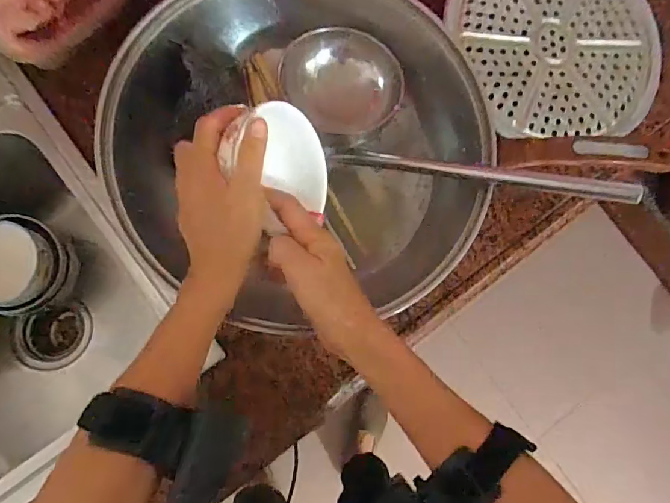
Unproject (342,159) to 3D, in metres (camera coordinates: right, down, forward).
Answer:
(0.009, -0.095, 0.500)

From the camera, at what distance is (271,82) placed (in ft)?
1.621

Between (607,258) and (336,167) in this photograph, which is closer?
(336,167)

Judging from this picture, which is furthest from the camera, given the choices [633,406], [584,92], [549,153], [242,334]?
[633,406]

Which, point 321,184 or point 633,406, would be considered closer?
point 321,184

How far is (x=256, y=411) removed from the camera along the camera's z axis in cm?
47.2

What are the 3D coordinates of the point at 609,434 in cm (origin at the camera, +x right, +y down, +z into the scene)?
(80.5, 53.7, 131.1)

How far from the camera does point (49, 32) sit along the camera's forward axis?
0.490m

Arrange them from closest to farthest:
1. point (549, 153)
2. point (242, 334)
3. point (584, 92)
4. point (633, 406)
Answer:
1. point (549, 153)
2. point (242, 334)
3. point (584, 92)
4. point (633, 406)

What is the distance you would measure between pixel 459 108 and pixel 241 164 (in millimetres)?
234

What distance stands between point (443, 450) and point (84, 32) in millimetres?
529

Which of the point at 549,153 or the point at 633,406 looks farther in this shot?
the point at 633,406

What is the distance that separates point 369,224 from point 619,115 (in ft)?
1.080

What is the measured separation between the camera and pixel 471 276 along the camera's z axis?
507 mm

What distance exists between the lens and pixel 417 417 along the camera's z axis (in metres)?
0.313

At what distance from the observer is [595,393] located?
4.452 ft

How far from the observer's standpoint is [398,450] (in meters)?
0.316

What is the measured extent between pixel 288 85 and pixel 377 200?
146 mm

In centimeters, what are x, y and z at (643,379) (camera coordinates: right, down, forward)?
(85.6, 35.6, 124.2)

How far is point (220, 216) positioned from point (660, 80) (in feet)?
1.784

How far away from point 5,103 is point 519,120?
552 mm

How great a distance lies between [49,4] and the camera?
480 millimetres

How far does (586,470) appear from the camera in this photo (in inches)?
51.96
